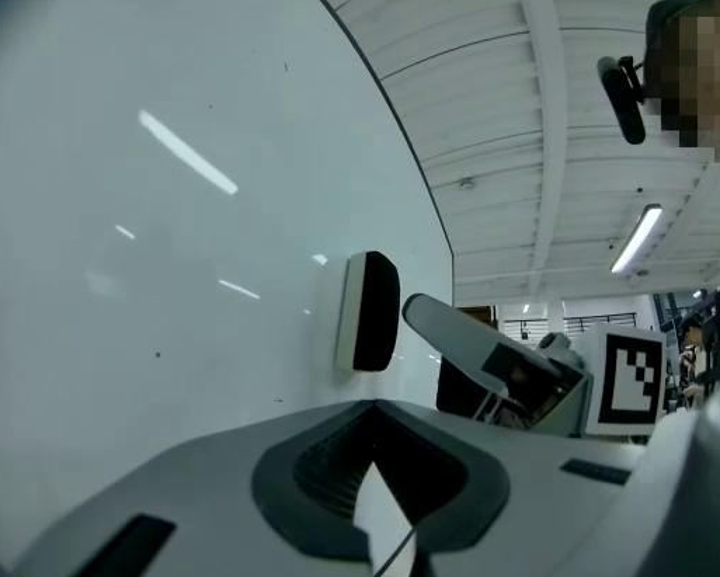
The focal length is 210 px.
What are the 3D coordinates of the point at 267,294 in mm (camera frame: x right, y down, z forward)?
(-70, 4, 154)

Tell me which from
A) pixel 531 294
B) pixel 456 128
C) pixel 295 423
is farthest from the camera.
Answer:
pixel 531 294

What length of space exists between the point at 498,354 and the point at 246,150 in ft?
0.75

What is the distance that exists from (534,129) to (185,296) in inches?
79.17

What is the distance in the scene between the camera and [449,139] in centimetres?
133.9

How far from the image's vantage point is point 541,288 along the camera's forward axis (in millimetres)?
2691

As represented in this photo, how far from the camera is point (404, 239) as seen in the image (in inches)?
15.29

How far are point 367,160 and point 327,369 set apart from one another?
11.36 inches

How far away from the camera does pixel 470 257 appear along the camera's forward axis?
2579 mm

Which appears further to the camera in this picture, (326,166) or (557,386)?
(326,166)

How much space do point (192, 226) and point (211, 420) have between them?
0.412 feet

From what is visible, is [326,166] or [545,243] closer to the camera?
[326,166]

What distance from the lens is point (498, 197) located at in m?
1.68

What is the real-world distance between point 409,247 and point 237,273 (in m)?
0.33

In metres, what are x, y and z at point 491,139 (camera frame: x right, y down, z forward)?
(0.959, -1.134, 1.242)

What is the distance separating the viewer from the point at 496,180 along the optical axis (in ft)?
5.07

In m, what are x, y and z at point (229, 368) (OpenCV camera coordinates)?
(-0.087, 0.052, 0.124)

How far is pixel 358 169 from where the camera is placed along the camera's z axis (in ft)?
0.88

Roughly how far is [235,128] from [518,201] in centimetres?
231.8

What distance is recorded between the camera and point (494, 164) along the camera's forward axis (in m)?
1.42

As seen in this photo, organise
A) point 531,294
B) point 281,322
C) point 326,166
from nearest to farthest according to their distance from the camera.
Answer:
point 281,322, point 326,166, point 531,294

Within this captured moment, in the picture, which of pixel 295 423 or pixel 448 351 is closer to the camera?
pixel 295 423

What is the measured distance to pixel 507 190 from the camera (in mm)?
1587
